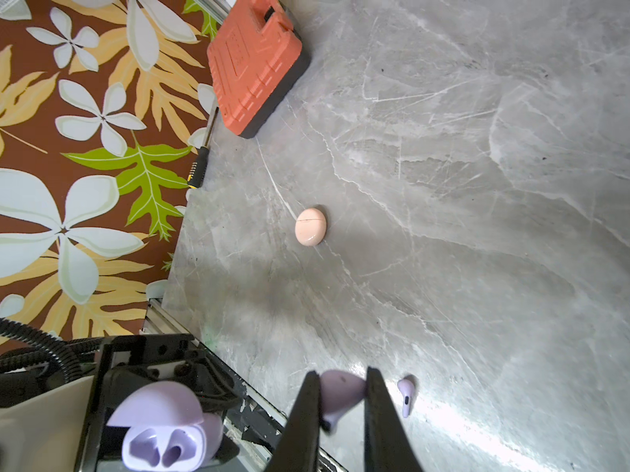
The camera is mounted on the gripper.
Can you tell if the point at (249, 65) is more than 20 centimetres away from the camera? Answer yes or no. yes
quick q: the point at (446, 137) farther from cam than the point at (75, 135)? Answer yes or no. no
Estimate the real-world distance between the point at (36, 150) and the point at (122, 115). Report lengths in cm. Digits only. 16.2
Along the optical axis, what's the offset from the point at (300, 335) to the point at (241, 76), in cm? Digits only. 12.4
